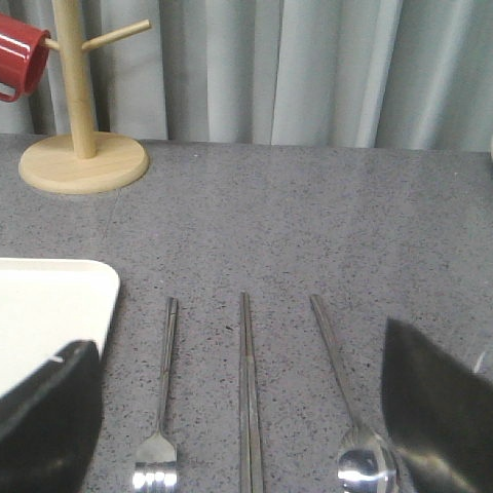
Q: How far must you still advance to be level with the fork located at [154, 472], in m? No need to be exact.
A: 0.12 metres
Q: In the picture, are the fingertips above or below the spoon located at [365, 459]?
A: above
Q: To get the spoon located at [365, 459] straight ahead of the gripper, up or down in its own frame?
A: down
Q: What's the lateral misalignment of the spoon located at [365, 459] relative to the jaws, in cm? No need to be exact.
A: 8 centimetres right
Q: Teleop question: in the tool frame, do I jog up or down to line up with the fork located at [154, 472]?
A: down
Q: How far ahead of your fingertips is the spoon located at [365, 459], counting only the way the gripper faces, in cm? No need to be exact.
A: 15 centimetres
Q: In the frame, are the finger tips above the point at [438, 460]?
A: yes
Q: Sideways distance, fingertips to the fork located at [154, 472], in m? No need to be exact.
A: 0.05 metres left
